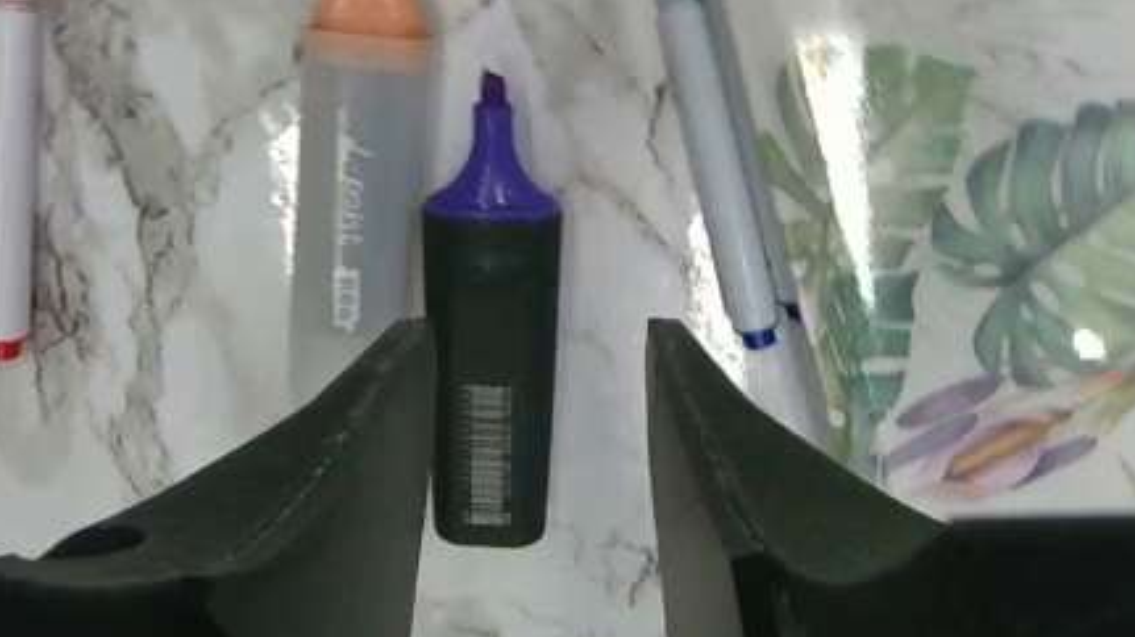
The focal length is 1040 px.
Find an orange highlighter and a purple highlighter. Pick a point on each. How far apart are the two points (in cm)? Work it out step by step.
Orange highlighter: pixel (359, 177), depth ≈ 19.6 cm
Purple highlighter: pixel (491, 364), depth ≈ 20.5 cm
Difference across the image ≈ 4.4 cm
Depth difference = 20.5 - 19.6 = 0.9 cm
Distance = √(difference across the image² + depth difference²) = √(4.4² + 0.9²) = 4.5 cm
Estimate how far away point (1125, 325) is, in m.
0.21
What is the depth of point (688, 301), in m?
0.22
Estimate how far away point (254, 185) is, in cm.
20.9
